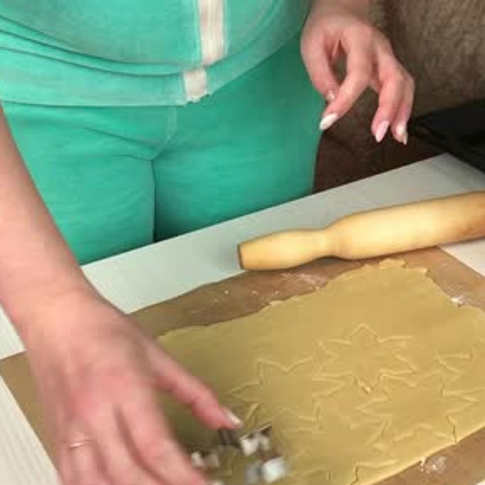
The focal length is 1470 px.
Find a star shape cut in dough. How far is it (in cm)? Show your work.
Pixel: (286, 391)
Edges: (230, 395), (339, 386)
Size in the image = sqrt((339 - 230)^2 + (395 - 386)^2) = 109 px
True size ≈ 7.7 cm
Depth = focal length * true size / size in the image = 1470 * 7.7 / 109 = 103.8 cm
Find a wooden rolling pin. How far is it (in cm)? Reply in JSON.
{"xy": [378, 232], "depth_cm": 117.8}
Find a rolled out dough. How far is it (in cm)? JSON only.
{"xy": [358, 385], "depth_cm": 103.9}
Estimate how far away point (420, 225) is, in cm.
118.6
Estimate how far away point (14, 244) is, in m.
0.94
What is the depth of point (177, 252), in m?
1.20
